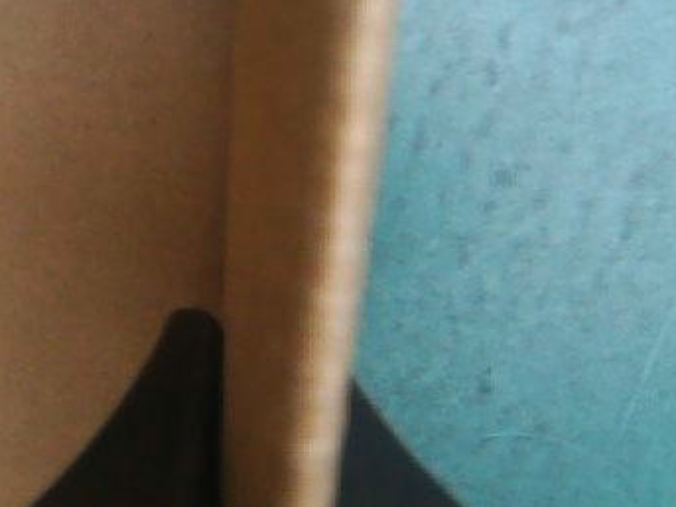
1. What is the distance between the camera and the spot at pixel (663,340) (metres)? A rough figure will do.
0.19 m
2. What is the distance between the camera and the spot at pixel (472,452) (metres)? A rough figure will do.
0.19 m
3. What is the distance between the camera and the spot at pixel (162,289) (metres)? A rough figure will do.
0.17 m
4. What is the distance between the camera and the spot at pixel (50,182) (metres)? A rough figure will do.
0.16 m
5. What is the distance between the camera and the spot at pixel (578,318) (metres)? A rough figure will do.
0.19 m
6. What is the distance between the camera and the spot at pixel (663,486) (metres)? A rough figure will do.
0.20 m
